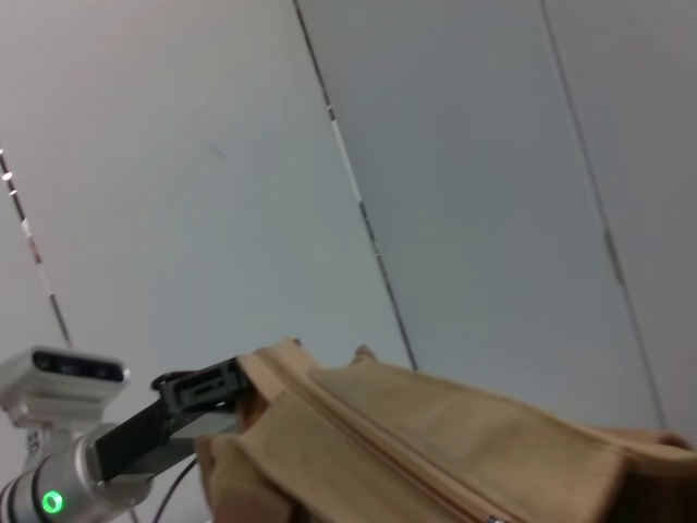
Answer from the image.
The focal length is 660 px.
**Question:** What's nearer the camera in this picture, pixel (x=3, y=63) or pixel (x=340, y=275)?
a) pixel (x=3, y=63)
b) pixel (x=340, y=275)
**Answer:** a

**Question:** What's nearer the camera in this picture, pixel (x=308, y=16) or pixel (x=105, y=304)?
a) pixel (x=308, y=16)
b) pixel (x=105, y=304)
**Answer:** b

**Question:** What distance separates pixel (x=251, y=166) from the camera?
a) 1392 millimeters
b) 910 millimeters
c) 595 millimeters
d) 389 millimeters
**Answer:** b

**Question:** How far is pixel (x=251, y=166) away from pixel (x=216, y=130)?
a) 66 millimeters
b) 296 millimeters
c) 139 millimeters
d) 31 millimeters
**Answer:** a

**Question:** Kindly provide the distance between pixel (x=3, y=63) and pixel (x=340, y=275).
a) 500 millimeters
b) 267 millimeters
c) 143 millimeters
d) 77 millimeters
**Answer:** a

